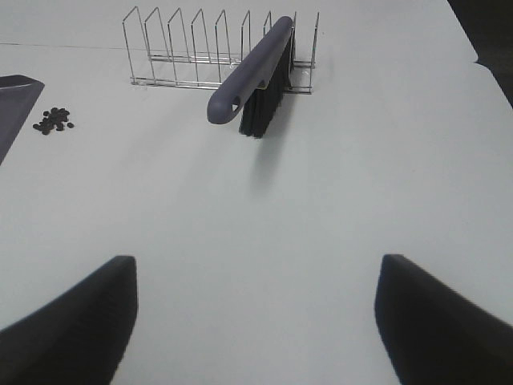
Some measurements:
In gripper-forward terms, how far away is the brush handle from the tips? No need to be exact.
359 mm.
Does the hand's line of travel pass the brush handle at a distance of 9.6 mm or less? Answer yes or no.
No.
